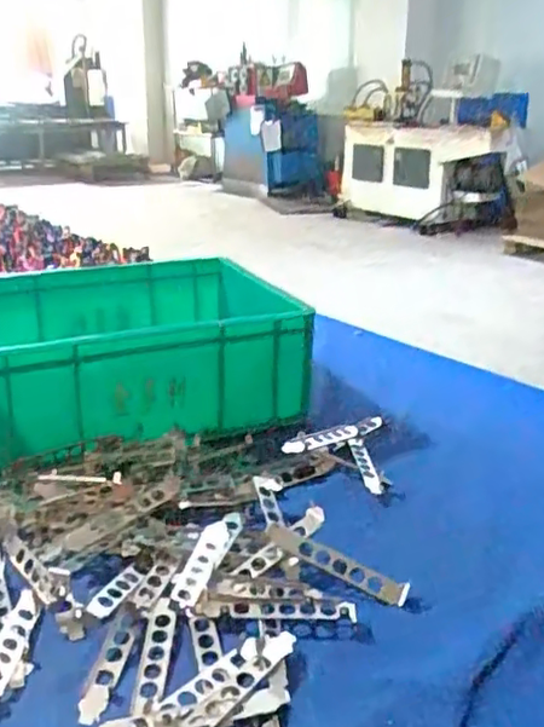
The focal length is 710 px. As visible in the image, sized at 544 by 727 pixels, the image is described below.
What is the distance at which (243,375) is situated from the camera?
0.826 meters

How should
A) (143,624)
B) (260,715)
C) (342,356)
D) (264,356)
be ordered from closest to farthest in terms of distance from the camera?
(260,715) < (143,624) < (264,356) < (342,356)

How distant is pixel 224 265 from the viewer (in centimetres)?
102.4

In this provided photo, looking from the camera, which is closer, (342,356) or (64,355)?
(64,355)

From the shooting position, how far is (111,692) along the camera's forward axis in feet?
1.605

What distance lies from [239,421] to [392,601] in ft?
1.075

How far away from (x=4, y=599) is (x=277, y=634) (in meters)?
0.212

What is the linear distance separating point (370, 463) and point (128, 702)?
37.7 cm

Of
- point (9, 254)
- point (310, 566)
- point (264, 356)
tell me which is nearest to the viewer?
point (310, 566)

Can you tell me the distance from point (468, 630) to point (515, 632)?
3.3 centimetres

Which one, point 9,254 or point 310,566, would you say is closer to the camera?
point 310,566

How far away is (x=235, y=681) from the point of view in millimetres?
493

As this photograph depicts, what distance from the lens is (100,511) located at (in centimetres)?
65.3

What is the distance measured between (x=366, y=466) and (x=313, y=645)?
270mm

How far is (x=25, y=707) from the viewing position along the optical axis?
47.5 cm

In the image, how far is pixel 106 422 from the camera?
2.564ft

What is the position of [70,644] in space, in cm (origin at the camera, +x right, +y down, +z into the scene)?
(-14.7, 20.5, 52.8)

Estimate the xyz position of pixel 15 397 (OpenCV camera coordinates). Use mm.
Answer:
(-263, 35, 724)

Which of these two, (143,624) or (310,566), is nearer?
(143,624)

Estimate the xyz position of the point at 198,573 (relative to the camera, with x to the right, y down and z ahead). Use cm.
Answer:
(-5.9, 16.7, 57.6)

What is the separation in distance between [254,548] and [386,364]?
1.605 feet

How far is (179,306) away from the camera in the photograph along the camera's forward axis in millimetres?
1019

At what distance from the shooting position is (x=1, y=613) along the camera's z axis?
0.541 meters
